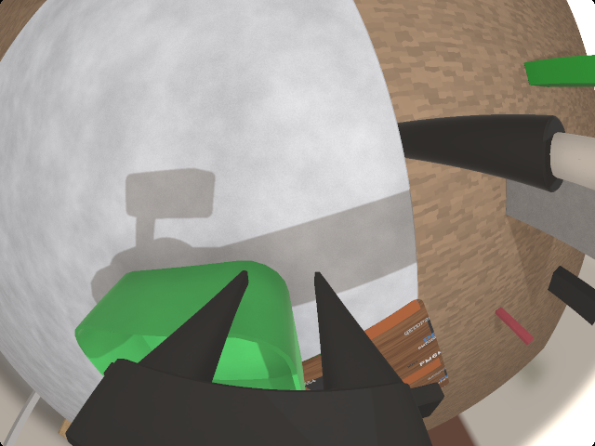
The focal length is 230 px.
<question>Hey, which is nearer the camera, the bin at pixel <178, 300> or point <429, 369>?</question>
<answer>The bin at pixel <178, 300></answer>
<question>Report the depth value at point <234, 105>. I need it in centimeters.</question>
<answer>12.4 cm</answer>
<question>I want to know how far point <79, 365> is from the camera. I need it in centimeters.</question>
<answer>20.5 cm</answer>
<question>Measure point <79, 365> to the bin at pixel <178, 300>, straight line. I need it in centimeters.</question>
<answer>36.4 cm</answer>
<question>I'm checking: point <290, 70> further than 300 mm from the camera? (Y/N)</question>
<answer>N</answer>
